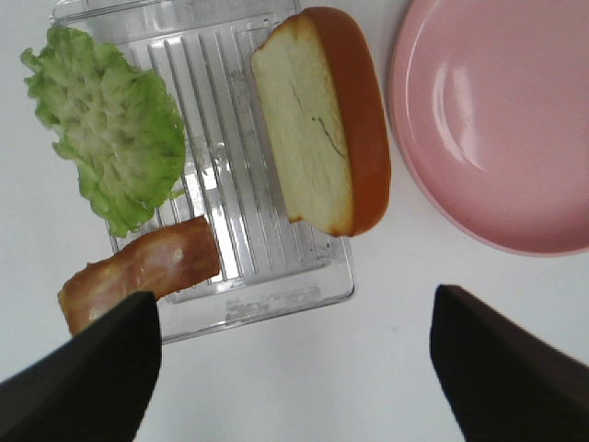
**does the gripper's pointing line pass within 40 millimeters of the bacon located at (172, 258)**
No

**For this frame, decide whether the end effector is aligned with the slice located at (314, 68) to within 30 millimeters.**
No

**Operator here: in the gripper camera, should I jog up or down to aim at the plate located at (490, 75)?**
up

